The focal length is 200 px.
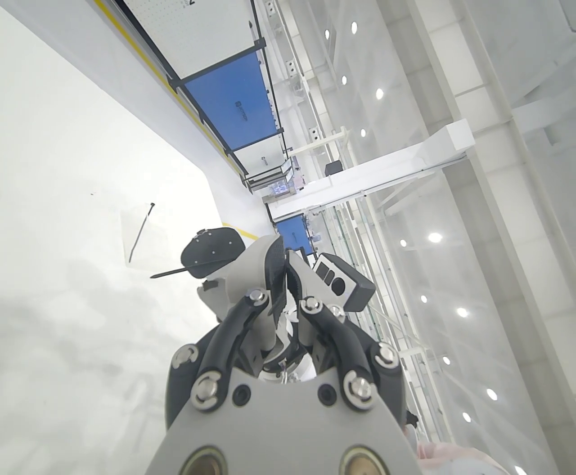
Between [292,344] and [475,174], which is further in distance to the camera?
[475,174]

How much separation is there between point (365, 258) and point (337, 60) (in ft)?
12.852

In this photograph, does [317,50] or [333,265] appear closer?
[333,265]

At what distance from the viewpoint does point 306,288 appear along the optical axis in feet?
0.329

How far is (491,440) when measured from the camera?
3.184 metres

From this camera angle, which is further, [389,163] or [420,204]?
[420,204]

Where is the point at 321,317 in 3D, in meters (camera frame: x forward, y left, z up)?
(0.083, -0.016, -0.031)

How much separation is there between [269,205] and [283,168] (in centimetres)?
80.3

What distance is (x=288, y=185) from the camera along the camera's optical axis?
2908mm

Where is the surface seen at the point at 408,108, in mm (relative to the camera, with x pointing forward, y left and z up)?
(3041, -1899, 2036)

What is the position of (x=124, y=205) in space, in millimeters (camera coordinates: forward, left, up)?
(316, 249, 58)

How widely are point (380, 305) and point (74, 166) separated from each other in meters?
4.993

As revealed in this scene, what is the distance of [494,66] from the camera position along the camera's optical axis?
240.3 centimetres

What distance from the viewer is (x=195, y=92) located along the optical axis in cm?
163.0

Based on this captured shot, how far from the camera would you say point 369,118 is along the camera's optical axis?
369.8 cm

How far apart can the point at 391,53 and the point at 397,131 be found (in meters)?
1.092

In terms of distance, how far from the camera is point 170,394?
6.2 cm

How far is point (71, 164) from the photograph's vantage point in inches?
10.04

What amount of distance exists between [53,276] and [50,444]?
0.144 m

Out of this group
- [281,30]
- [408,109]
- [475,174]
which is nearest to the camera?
[475,174]

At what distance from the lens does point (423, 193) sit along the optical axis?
3.255 m

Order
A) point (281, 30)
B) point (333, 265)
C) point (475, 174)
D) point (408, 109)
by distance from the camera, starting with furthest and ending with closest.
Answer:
1. point (281, 30)
2. point (408, 109)
3. point (475, 174)
4. point (333, 265)

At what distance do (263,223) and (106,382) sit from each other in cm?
272.5
